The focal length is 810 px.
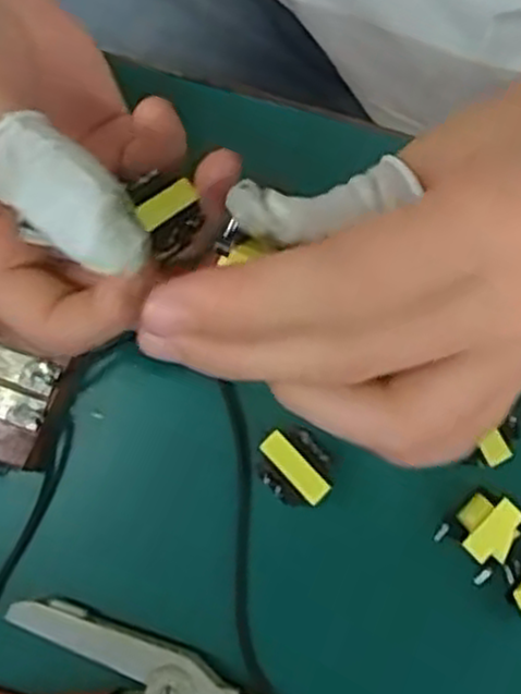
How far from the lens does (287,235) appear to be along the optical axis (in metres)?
0.19

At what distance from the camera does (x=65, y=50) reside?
0.25 metres

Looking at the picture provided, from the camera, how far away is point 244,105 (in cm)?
30.6

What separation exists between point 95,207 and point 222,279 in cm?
4.7

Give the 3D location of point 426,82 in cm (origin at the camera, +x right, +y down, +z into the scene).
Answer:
(8.7, -13.9, 40.7)

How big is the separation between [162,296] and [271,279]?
0.02 metres

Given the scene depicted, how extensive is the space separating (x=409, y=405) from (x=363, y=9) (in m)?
0.29

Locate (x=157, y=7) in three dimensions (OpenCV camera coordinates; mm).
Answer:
(-59, -196, 449)

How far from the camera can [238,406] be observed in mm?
284

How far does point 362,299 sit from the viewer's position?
0.17 meters

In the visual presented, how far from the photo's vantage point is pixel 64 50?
25.2 centimetres

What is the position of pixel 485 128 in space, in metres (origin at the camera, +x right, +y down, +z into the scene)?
(0.057, -0.055, 0.195)

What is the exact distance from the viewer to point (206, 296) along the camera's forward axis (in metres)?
0.17

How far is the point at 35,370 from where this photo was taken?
0.926 ft

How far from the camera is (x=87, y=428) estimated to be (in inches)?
11.38
